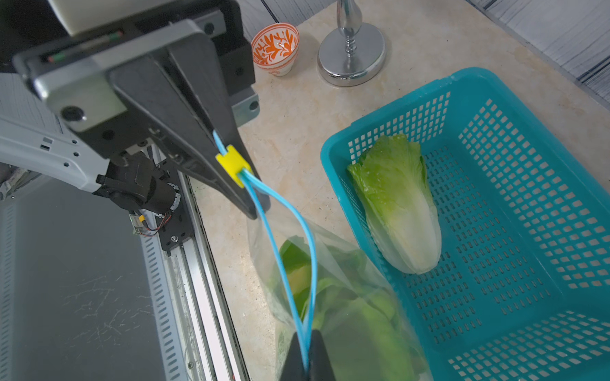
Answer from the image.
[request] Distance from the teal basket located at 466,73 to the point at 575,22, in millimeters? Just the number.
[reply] 242
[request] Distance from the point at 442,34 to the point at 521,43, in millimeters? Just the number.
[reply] 137
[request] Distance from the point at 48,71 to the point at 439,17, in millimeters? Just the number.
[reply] 627
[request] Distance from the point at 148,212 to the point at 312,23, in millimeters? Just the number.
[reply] 551
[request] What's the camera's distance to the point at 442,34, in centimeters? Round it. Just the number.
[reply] 48
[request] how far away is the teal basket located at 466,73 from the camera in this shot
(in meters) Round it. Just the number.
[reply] 0.33
